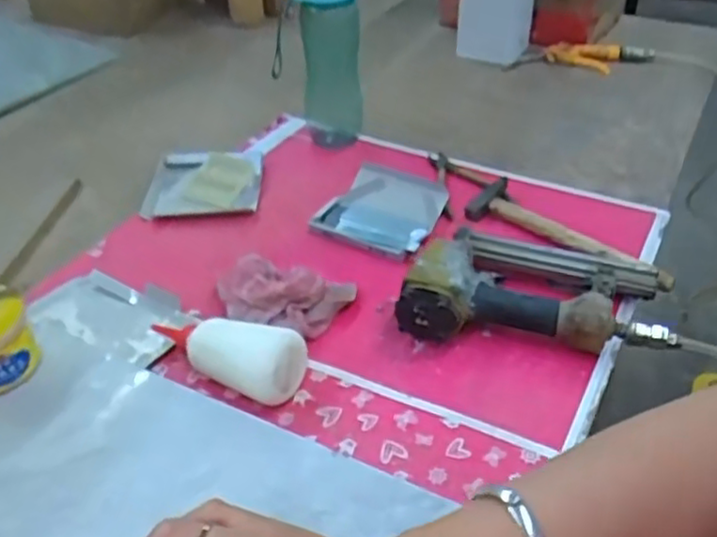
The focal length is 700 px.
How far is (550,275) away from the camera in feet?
2.28

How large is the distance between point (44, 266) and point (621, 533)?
0.69 meters

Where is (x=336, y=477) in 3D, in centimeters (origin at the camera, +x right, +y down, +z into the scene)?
(-1.6, 15.7, 52.9)

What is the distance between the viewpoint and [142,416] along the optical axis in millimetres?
573

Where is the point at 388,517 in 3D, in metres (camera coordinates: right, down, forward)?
(0.022, 0.178, 0.500)

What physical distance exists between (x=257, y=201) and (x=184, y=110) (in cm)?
32.1

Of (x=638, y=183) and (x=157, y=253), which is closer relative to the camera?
(x=157, y=253)

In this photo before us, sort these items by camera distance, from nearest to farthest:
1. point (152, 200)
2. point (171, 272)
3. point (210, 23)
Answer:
point (171, 272), point (152, 200), point (210, 23)

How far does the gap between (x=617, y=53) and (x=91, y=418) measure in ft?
3.45

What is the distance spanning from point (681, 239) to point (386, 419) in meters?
1.45

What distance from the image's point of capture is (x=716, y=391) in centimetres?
35.8

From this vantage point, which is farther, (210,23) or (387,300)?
(210,23)

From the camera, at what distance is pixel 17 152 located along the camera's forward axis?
102.8 centimetres

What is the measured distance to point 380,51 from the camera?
1.38 metres

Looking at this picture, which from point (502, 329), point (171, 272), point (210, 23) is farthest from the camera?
point (210, 23)

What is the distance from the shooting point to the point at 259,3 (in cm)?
140.3

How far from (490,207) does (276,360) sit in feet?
1.19

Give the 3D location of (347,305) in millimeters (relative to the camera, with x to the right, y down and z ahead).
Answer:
(-11, 37, 708)

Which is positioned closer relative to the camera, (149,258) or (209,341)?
(209,341)

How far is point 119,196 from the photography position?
0.89 metres

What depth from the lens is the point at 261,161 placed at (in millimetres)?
932

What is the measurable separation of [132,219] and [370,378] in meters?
0.39

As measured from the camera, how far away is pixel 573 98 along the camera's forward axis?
110.2 centimetres
